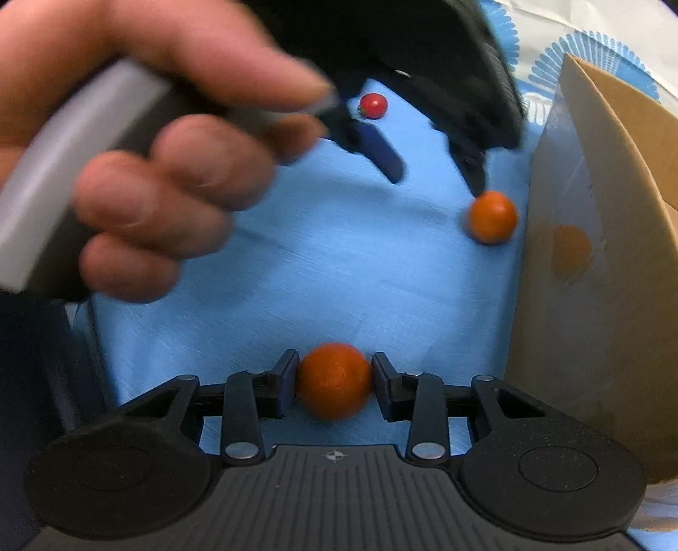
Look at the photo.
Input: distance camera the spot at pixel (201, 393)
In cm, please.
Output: 8.4 centimetres
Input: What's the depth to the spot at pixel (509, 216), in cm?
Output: 19.7 centimetres
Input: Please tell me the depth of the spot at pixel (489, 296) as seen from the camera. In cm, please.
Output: 19.6 centimetres
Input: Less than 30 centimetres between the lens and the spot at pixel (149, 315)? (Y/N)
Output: Y
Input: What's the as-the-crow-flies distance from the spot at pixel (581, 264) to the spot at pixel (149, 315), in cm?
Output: 26.3 centimetres
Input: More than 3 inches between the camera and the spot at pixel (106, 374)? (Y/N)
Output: Y
